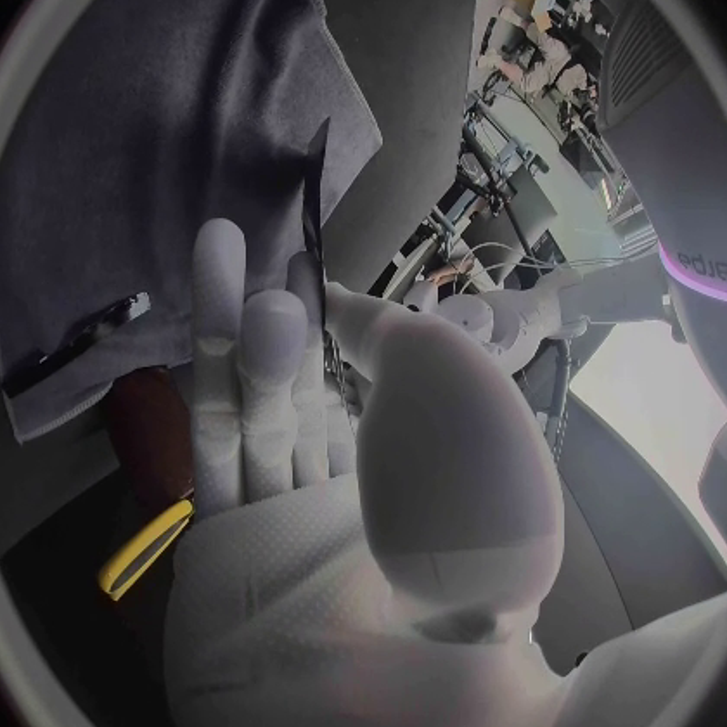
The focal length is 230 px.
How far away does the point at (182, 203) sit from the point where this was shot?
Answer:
0.113 m
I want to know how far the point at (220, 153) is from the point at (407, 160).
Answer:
0.293 m
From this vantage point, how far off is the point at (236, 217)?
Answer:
0.162 m
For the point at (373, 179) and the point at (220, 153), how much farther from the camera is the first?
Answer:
0.176 m
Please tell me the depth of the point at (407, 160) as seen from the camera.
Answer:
0.307 m
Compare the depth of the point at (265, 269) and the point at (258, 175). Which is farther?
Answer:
the point at (265, 269)
